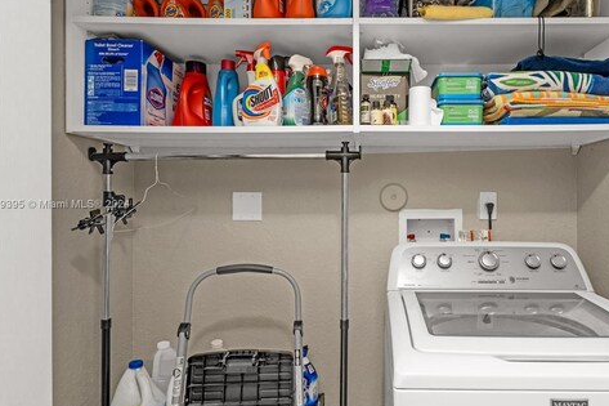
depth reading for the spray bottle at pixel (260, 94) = 1.47 m
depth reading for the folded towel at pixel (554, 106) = 1.42 m
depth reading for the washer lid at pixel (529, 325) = 1.29 m
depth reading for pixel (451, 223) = 1.83 m
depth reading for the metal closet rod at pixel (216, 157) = 1.52 m
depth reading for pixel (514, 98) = 1.42 m
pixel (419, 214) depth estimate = 1.82 m
